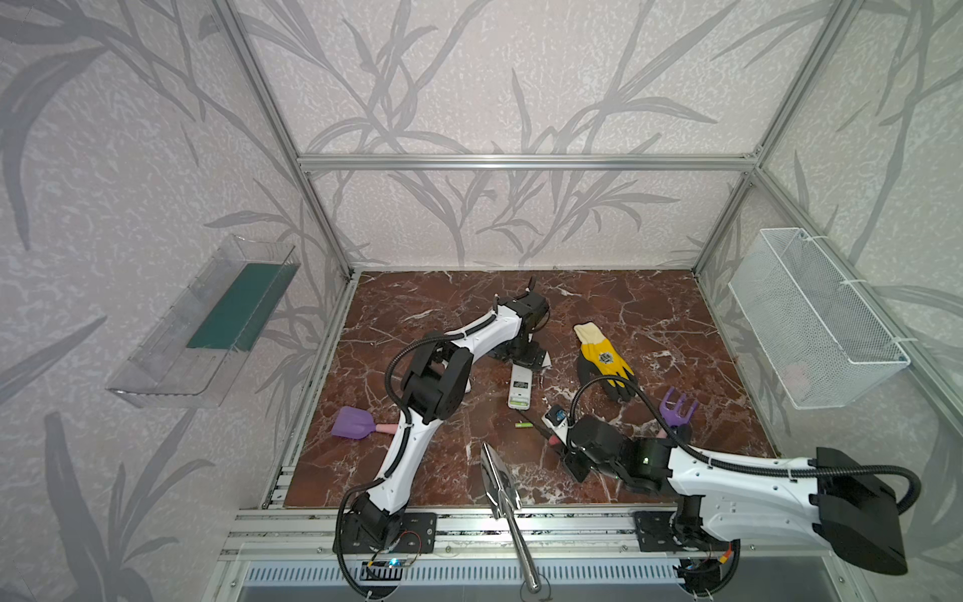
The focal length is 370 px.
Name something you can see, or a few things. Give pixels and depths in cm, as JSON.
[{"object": "purple toy shovel pink handle", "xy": [348, 415], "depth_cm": 91.6}]
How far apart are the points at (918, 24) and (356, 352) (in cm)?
134.4
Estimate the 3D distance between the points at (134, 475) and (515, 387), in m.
0.715
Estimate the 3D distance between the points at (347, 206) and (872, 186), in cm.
123.0
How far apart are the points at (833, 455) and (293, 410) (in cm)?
111.1
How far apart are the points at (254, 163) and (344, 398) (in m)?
0.600
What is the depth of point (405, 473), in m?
0.637
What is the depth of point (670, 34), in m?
0.777
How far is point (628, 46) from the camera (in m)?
0.795
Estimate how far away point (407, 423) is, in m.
0.621
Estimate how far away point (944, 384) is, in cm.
56.7
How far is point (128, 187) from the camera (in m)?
0.562
